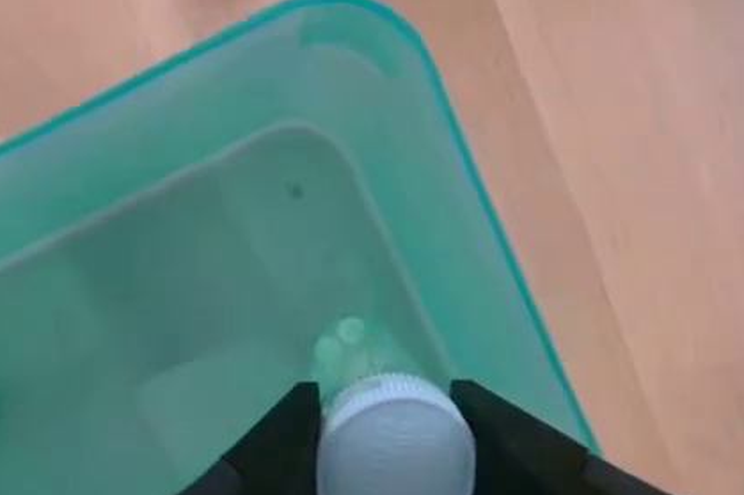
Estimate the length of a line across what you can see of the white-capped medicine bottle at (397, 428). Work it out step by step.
Actual size: about 2.2 cm
Edge pixels: (322, 431), (467, 426)
Size in pixels = sqrt((467 - 322)^2 + (431 - 426)^2) = 145 px
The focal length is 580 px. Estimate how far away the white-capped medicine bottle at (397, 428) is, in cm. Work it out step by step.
Distance = focal length * actual size / size in pixels = 580 * 2.2 / 145 = 8.8 cm
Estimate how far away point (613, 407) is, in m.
0.184
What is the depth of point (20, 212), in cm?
15.7
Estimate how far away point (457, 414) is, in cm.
8.7
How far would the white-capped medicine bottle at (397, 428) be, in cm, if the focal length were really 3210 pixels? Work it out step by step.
Distance = focal length * actual size / size in pixels = 3210 * 2.2 / 145 = 48.7 cm
